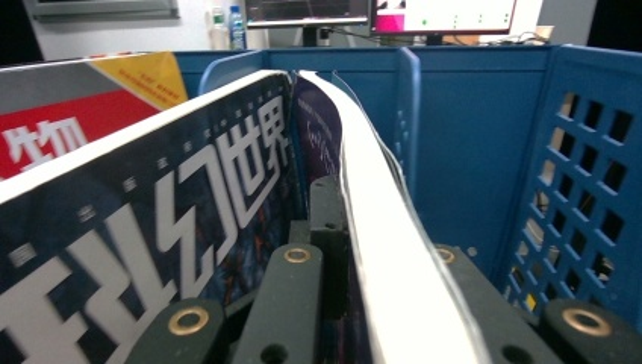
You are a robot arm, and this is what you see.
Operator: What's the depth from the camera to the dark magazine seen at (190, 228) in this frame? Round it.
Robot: It's about 0.10 m away.
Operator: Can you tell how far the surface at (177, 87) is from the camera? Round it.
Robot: The camera is 0.20 m from the surface at (177, 87).
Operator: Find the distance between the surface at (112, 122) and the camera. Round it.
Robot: Roughly 0.17 m.
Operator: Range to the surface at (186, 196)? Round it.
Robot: Estimated at 0.10 m.
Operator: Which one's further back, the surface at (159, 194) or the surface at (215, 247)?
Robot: The surface at (215, 247) lies farther out.
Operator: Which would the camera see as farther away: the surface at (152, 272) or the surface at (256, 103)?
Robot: The surface at (256, 103) is the more distant one.
